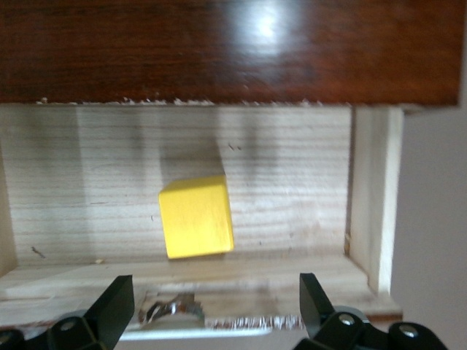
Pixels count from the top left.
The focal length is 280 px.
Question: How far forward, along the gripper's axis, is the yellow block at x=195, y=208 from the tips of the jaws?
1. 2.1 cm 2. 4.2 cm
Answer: 2

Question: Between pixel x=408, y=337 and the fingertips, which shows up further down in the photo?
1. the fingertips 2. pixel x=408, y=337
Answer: 2

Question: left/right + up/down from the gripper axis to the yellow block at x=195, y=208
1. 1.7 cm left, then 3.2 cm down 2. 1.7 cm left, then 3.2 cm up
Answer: 2

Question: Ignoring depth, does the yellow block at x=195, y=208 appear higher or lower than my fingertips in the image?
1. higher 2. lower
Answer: 1

